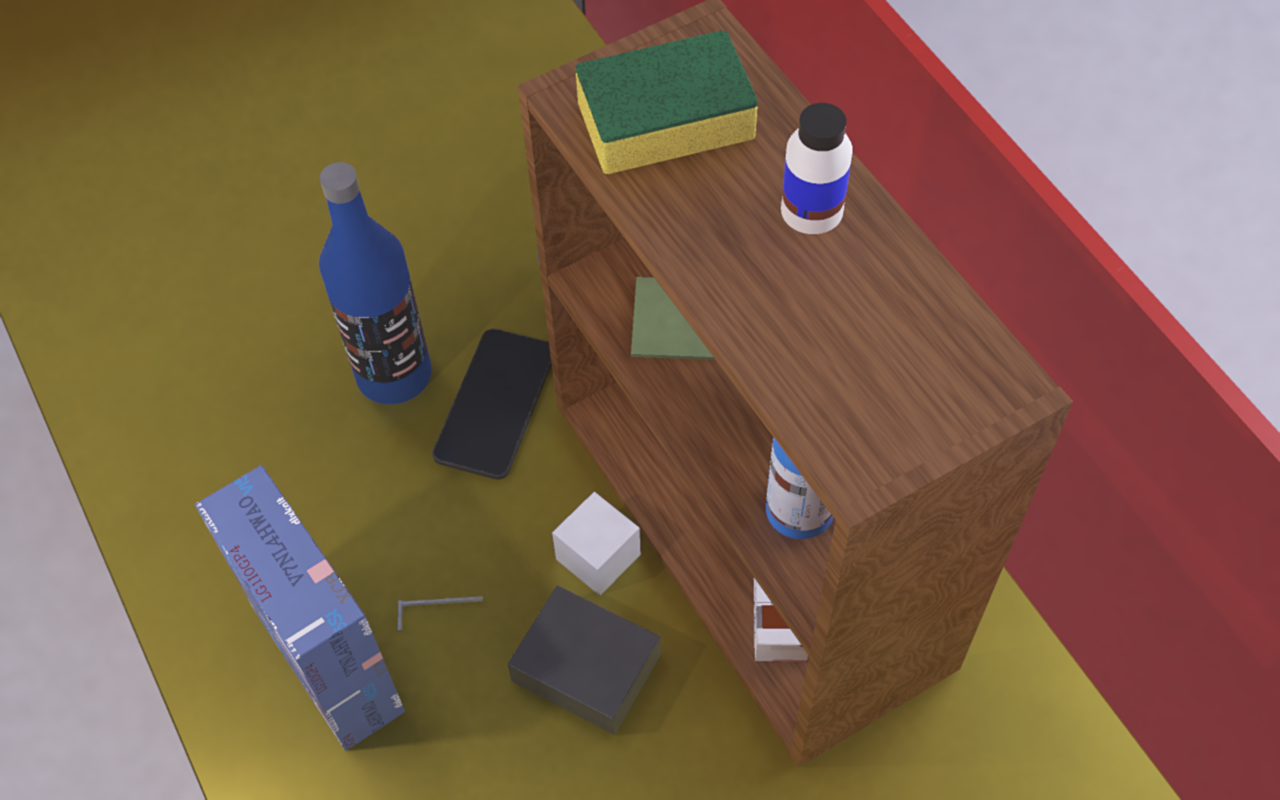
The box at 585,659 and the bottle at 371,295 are 1.2 ft apart.
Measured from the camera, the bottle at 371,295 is 4.5 ft away.
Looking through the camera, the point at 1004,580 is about 4.7 ft away.
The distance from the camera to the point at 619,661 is 4.4 ft.
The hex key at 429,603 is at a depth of 4.6 ft.
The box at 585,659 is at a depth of 4.4 ft.
